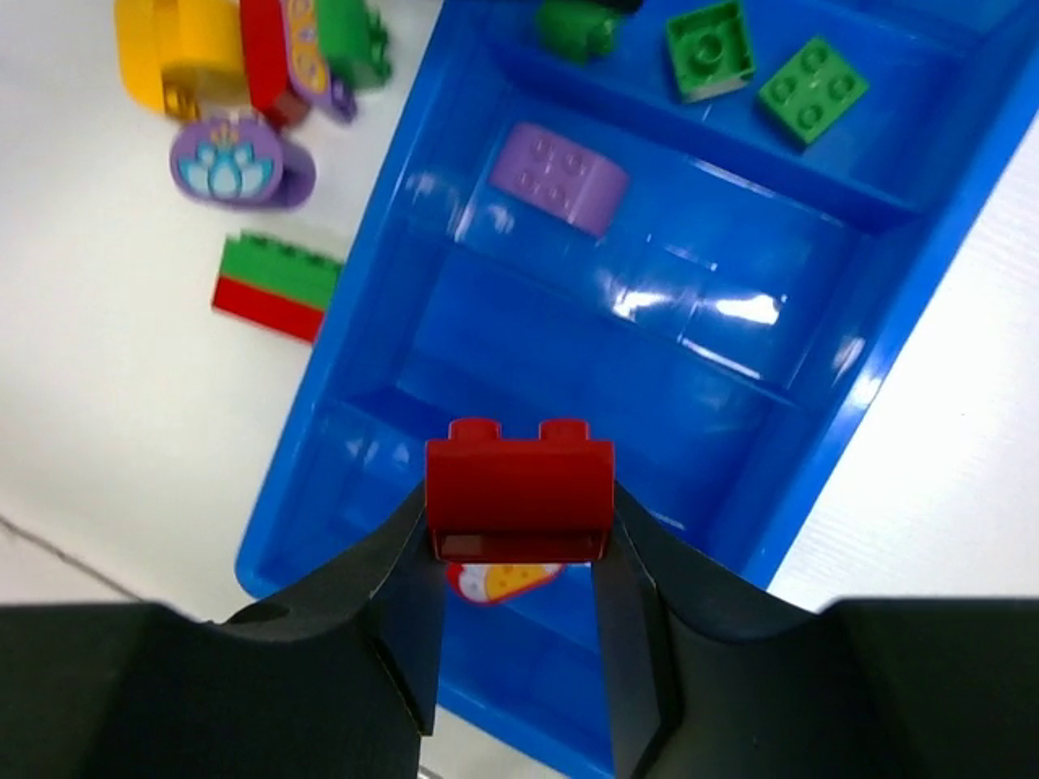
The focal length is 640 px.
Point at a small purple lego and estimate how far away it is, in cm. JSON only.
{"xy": [554, 174], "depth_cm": 28.7}
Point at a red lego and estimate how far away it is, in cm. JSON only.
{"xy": [507, 502], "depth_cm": 10.9}
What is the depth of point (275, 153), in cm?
30.6
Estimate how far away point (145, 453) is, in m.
0.38
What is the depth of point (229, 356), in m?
0.36
